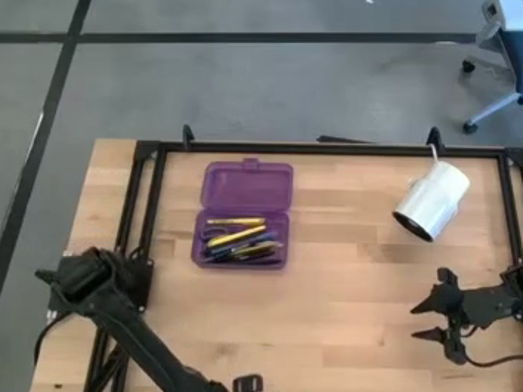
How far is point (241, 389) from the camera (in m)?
0.826
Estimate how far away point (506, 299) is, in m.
0.741
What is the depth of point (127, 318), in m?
0.634
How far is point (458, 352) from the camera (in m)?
0.820
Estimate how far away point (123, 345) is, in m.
0.630
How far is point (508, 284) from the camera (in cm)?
79.1
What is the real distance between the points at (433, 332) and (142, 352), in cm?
51.3
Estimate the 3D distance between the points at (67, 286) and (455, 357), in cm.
62.8
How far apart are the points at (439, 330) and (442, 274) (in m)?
0.112
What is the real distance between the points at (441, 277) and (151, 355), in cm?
54.2
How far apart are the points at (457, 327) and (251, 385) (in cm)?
38.5
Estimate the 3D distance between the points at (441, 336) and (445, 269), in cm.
13.2
